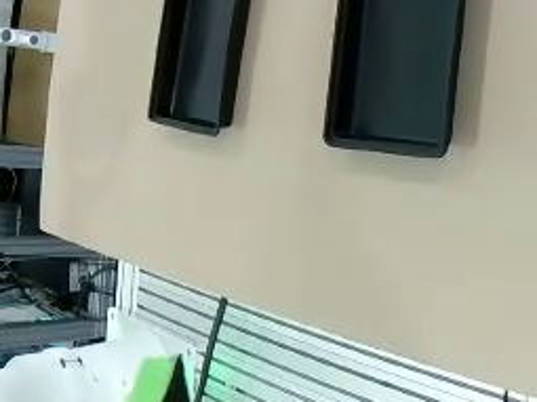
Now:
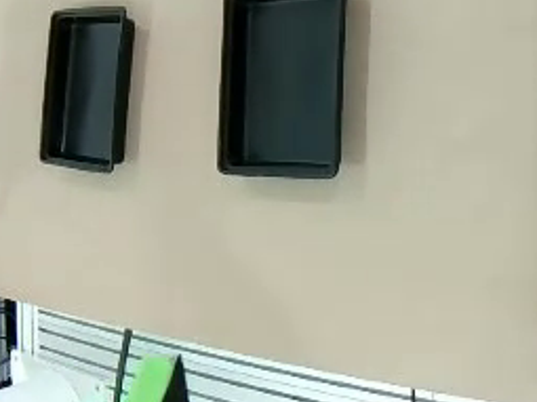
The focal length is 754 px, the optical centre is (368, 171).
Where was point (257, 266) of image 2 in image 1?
[356, 244]
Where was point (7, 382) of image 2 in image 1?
[102, 338]
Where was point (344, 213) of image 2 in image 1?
[450, 197]
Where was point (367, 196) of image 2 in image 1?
[475, 181]
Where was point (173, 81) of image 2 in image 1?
[286, 46]
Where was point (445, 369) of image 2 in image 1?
out of view
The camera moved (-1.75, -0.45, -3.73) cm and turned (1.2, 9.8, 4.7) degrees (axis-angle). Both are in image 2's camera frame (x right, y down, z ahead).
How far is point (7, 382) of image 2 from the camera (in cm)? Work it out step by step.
Same point in image 1: (102, 338)
Lens distortion: too large to triangulate
Depth: about 228.3 cm
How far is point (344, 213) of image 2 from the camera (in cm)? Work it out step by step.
Same point in image 1: (450, 197)
Lens distortion: small
Without the rotation = (450, 197) rotated by (-1.2, -9.8, -4.7) degrees = (323, 211)
Parallax in x = 323 - 344 = -21 px
Pixels from centre = 323 - 368 = -45 px
Depth = (focal length * move right - pixels from centre * move ahead) / parallax = (754 * (-1.75) - (-45) * (-3.73)) / (-21) = (-1319.5 - 167.85) / (-21) = -1487.35 / (-21) = 70.8 cm
